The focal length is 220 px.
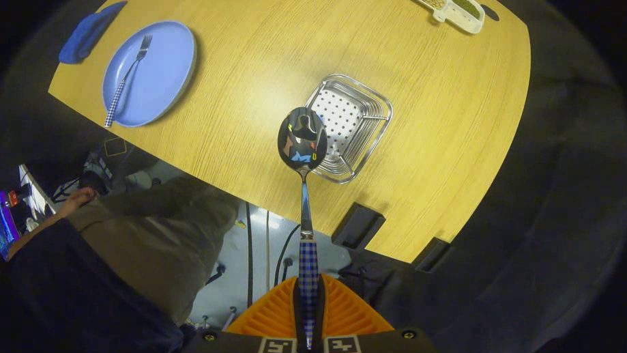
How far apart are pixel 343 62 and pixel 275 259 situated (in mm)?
1181

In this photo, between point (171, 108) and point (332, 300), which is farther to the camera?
point (171, 108)

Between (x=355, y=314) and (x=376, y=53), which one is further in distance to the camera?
(x=376, y=53)

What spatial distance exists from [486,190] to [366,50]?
1.145 ft

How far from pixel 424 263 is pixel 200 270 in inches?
17.43

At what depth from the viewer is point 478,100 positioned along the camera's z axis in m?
0.284

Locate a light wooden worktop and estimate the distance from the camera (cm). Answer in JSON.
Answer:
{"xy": [278, 36], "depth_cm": 25.5}

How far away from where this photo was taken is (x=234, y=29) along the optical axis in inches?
9.74

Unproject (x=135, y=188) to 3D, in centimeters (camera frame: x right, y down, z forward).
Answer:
(-104.9, 6.3, 101.3)

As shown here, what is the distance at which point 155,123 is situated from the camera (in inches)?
10.94

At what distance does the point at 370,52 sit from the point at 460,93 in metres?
0.164

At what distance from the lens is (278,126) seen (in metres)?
0.292

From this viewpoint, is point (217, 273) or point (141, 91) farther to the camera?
point (217, 273)

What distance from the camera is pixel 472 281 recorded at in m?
0.535

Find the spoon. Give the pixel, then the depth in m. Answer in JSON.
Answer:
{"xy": [302, 139], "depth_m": 0.176}

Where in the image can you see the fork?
(122, 83)

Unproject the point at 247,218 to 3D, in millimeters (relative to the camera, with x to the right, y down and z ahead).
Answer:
(-327, 237, 1051)

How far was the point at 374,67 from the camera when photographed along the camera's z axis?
273mm

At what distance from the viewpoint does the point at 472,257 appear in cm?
56.0

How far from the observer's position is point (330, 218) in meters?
0.335
